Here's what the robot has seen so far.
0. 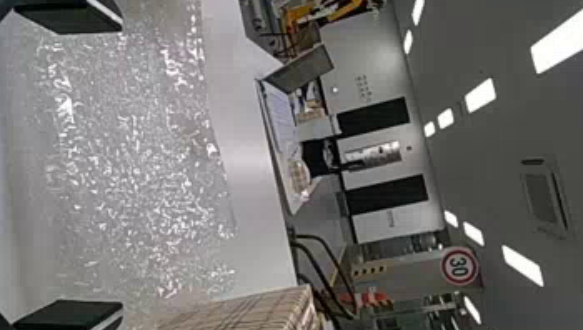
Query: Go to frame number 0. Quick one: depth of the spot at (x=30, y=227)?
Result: 6.8 in.
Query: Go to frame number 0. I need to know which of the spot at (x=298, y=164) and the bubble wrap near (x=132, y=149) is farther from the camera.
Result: The spot at (x=298, y=164).
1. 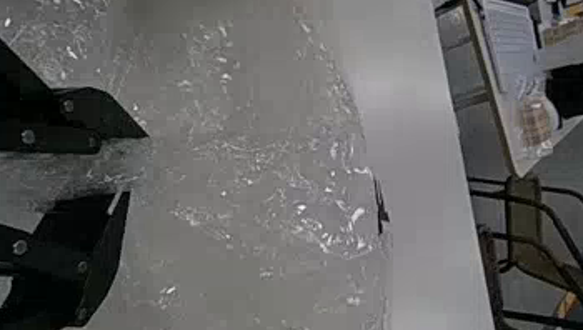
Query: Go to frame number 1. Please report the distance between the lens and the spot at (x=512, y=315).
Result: 68.2 in.
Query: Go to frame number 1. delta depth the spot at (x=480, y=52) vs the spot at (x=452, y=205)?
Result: 16.6 in.
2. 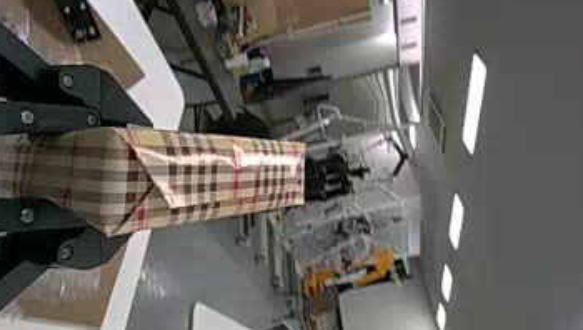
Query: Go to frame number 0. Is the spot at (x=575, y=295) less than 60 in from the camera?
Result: No.
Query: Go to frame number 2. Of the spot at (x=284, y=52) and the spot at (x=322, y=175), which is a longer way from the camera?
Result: The spot at (x=284, y=52).
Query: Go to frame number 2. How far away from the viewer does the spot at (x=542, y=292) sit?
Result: 131.2 in.
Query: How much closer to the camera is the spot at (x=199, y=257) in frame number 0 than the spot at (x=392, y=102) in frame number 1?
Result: 2.4 in.
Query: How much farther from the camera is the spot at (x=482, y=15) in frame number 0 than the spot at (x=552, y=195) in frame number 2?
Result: 50.0 in.
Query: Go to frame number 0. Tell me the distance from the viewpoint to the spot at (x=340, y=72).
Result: 341.0 in.
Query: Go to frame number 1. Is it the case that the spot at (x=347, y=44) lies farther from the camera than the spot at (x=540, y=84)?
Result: No.
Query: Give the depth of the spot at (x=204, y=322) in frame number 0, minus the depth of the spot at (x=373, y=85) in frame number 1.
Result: -4.3 in.
